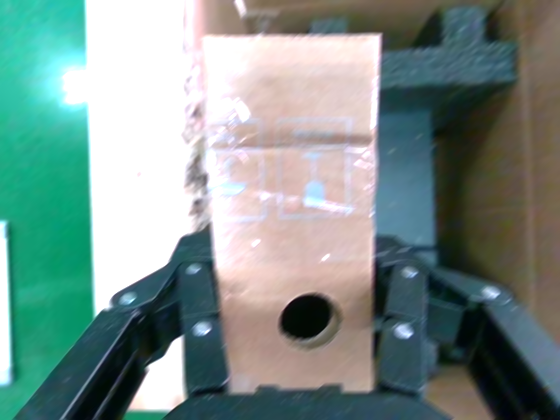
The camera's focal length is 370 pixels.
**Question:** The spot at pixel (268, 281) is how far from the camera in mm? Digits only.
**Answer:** 124

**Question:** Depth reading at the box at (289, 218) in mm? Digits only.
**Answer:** 120

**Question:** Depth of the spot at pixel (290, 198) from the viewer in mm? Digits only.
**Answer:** 119

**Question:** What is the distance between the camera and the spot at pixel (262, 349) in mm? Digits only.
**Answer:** 129

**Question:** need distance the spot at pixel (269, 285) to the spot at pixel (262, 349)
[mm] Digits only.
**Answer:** 23

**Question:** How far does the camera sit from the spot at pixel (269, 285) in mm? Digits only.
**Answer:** 124

